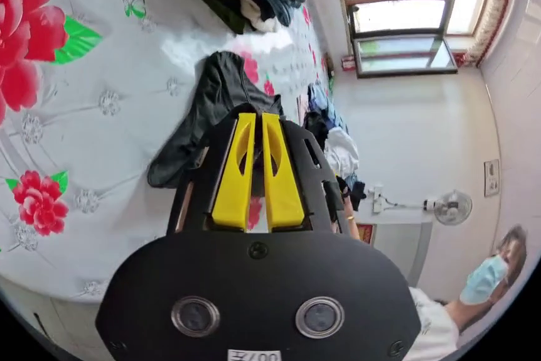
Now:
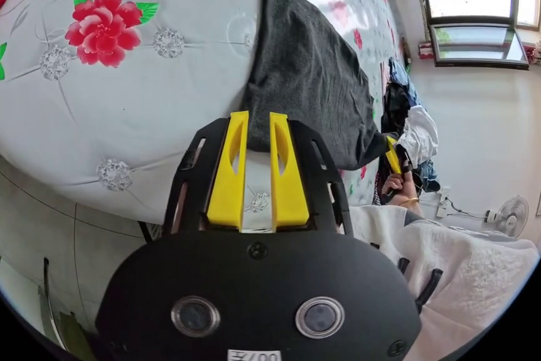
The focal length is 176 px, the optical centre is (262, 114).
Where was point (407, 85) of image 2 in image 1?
[326, 108]
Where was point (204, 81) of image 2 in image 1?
[123, 217]
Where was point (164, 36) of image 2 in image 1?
[83, 197]
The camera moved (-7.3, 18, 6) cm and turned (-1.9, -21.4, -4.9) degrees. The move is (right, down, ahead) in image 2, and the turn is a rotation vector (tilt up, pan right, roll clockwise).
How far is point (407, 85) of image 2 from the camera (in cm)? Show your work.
Match in image 1: (326, 108)
Lens distortion: too large to triangulate
Depth by eye ~ 100.8 cm
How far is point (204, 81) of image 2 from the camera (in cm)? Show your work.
Match in image 1: (123, 217)
Lens distortion: too large to triangulate
Depth by eye ~ 21.1 cm
